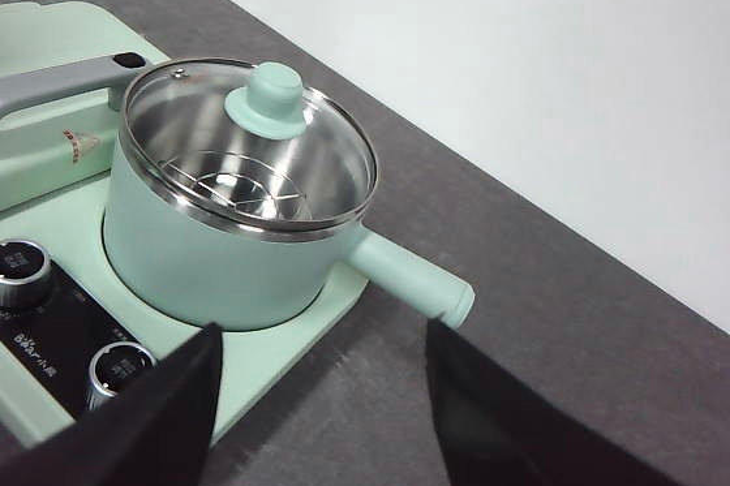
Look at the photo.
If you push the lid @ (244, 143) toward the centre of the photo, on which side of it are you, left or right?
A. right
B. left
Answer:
B.
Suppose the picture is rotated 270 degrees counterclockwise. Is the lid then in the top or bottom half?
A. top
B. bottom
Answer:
A.
